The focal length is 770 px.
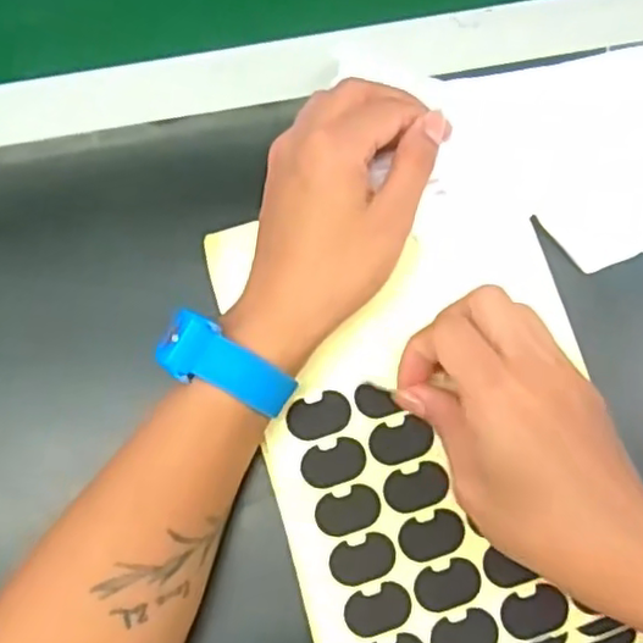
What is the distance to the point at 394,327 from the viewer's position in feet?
1.162

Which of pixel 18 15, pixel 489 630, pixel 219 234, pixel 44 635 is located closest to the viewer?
pixel 44 635

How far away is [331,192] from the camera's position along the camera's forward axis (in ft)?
1.015

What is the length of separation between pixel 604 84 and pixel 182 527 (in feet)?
0.944

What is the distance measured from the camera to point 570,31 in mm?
379

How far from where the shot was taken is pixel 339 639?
0.336 m

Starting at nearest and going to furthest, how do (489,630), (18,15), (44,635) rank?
(44,635), (489,630), (18,15)

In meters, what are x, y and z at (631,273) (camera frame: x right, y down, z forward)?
(0.149, -0.024, 0.359)

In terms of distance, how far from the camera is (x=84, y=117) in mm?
380

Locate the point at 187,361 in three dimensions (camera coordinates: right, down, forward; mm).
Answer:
(-54, 16, 318)

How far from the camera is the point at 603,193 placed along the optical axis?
365 millimetres

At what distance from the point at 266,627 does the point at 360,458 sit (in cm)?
8.7

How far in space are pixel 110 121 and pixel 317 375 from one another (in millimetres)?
162

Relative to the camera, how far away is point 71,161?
37.4cm

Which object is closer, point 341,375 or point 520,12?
point 341,375

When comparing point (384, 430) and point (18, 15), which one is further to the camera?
point (18, 15)

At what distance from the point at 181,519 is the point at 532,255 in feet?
0.645

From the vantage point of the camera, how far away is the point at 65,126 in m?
0.380

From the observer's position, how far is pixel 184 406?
0.312 m

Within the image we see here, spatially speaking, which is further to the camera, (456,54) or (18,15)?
(18,15)

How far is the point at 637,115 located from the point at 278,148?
7.30 inches

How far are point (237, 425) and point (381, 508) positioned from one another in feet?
0.261

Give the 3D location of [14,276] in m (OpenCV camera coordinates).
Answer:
(-0.142, -0.022, 0.363)
